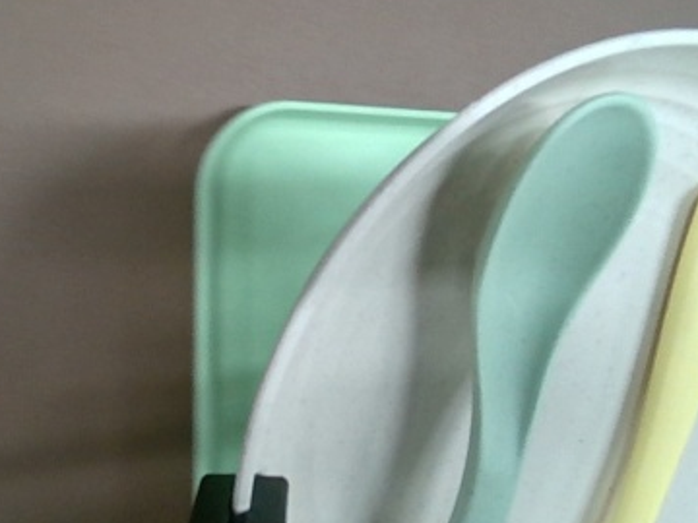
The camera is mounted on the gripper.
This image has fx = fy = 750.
Measured from the camera, pixel (130,475) is 0.266 meters away.
The image puts pixel (74,8) at a depth of 0.244 meters.
In camera coordinates, pixel (404,215) has a depth of 0.151 meters.
The front-to-back separation from pixel (503,419) back to pixel (189,37) is 0.097 meters.
The vector from pixel (503,419) to pixel (404,215) has a length of 0.051 meters.
From the lens, pixel (8,403) is about 0.244 meters away.
